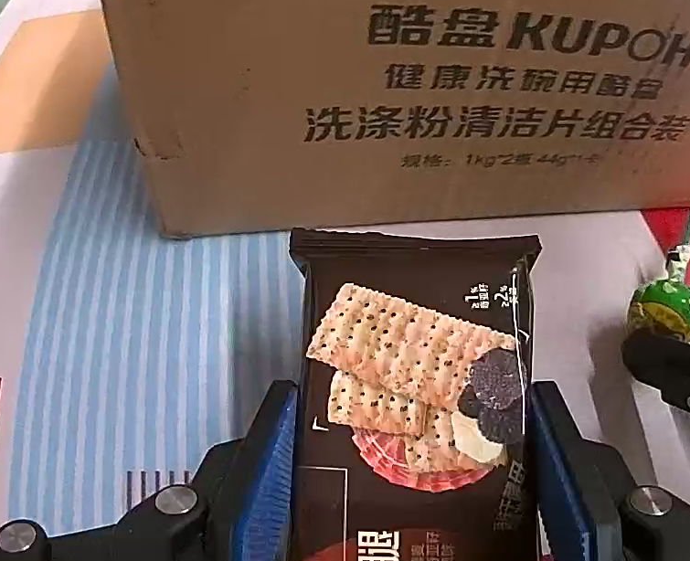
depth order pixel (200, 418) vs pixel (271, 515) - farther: pixel (200, 418)
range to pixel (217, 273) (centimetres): 19.2
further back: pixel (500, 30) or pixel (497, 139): pixel (497, 139)
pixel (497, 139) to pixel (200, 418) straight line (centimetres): 12.6
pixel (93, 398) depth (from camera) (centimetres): 16.4
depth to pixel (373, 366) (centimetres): 11.7
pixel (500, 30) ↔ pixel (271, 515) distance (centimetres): 12.5
